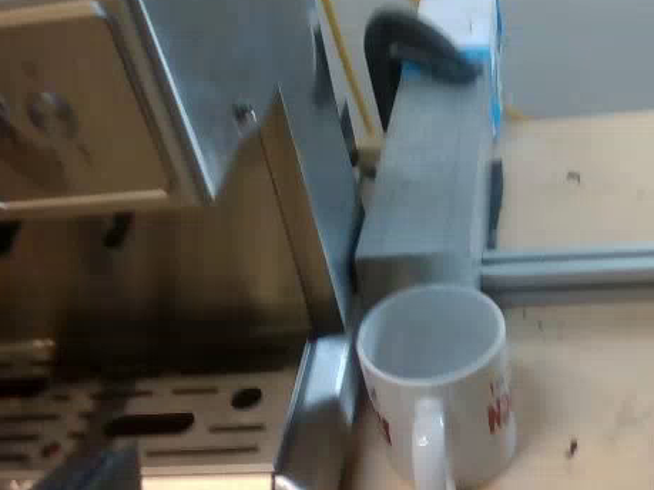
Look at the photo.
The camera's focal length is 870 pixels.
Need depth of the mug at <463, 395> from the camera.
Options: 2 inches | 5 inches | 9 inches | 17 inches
17 inches
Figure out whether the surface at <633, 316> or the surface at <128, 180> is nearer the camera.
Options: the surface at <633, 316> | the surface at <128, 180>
the surface at <128, 180>
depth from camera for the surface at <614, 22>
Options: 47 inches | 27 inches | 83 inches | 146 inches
47 inches
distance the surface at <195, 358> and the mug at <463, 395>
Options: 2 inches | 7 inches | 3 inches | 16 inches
7 inches
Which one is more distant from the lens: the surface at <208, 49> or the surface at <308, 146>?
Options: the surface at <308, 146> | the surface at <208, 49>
the surface at <308, 146>
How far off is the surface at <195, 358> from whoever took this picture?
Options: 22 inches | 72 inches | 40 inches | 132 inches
22 inches
